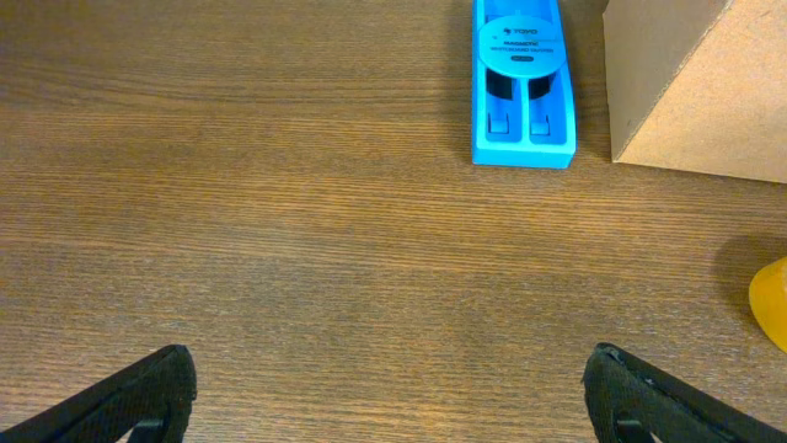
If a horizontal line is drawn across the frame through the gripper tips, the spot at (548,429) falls below it.
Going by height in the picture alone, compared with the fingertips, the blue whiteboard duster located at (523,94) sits higher.
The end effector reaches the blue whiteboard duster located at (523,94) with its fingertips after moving 0.07 metres right, 0.04 metres up and 0.16 metres forward.
